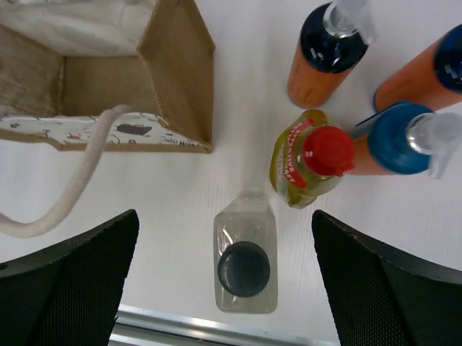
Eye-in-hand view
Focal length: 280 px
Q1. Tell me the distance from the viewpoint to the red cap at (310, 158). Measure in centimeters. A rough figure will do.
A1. 17

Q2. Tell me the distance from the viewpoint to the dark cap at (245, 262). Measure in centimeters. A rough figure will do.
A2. 19

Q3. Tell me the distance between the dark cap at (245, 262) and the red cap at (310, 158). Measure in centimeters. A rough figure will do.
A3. 8

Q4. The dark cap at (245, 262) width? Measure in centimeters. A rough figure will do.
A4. 4

